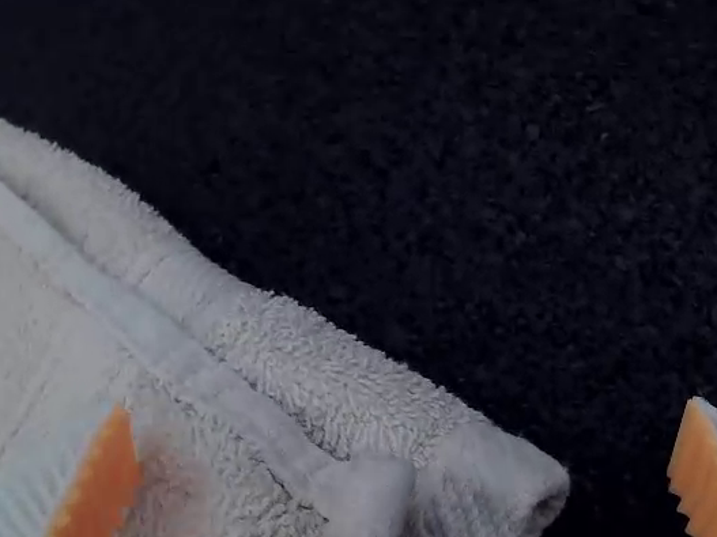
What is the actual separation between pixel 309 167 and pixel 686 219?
0.076 metres

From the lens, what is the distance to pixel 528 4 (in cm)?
14.6

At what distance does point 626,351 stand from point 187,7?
14.2 centimetres

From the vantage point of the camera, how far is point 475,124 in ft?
0.465

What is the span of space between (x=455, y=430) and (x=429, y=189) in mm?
52

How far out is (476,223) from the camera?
0.135m

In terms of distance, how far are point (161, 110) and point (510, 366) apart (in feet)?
0.350

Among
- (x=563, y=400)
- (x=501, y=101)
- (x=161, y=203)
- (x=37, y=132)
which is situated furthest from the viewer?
(x=37, y=132)

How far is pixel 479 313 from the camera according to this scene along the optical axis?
13.0 centimetres

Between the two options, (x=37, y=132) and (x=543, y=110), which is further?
(x=37, y=132)

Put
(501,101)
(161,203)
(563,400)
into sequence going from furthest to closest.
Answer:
(161,203) → (501,101) → (563,400)

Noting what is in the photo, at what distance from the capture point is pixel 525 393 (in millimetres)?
122

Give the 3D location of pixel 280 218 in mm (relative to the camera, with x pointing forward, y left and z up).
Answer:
(152, 16, 10)

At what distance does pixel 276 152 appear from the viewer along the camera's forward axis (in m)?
0.158

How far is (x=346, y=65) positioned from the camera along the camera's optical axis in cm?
15.8

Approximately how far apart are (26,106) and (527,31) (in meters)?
0.149

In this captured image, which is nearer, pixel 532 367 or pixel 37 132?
pixel 532 367

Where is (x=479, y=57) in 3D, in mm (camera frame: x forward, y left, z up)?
(146, -24, 43)

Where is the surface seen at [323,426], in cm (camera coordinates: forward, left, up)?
(11.7, 0.6, -2.5)

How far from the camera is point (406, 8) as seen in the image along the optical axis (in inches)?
6.20

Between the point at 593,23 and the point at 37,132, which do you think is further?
the point at 37,132

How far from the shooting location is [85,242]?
0.156 m
